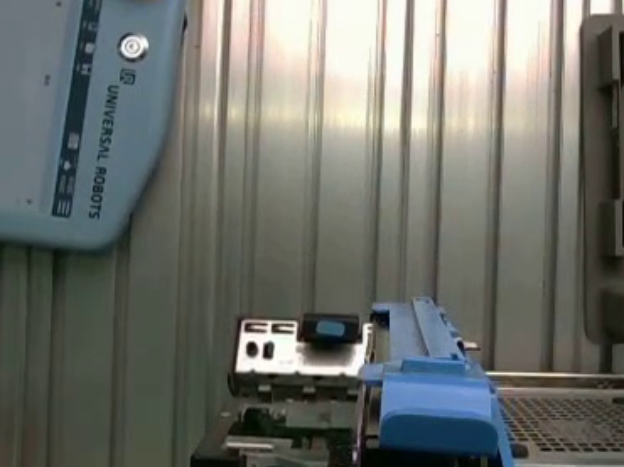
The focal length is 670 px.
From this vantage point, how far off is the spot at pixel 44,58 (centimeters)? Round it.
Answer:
41 cm
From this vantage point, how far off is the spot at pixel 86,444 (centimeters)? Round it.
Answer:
44 cm
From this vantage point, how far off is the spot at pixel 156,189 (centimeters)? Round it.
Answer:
44 cm
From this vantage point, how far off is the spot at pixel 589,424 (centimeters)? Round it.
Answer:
31 cm
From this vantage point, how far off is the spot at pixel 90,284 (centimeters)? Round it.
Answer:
44 cm
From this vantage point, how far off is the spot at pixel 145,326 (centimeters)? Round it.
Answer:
44 cm
